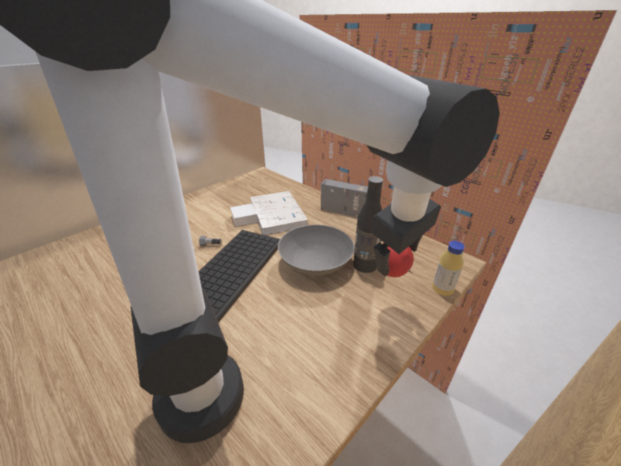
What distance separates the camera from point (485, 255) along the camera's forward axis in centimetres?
103.8

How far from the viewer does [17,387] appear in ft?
1.717

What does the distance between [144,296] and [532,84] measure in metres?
0.950

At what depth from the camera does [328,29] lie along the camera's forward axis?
3.618ft

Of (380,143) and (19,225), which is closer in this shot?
(380,143)

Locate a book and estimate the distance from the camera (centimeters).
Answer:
(278, 213), 94.0 centimeters

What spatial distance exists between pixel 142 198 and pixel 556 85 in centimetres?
92.3

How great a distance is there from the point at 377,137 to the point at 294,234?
0.522 meters

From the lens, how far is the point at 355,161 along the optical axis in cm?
125.7

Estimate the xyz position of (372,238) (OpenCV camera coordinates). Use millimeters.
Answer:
(137, 11, 697)

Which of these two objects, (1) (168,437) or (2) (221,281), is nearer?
(1) (168,437)

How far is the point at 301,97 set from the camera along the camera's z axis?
0.270 m

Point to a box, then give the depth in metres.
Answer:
[342,197], 0.951 metres

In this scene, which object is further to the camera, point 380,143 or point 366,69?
point 380,143

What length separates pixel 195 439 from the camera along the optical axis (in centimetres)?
44.5

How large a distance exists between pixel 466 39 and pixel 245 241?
79.4 centimetres

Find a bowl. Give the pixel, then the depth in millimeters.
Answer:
(316, 248), 827 millimeters

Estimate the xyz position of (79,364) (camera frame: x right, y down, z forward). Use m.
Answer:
(-0.411, 0.234, 0.557)

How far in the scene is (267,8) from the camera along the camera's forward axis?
0.800 ft

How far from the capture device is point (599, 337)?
1700 millimetres

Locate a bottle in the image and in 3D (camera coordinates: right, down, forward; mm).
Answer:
(449,269), at (289, 75, 653)
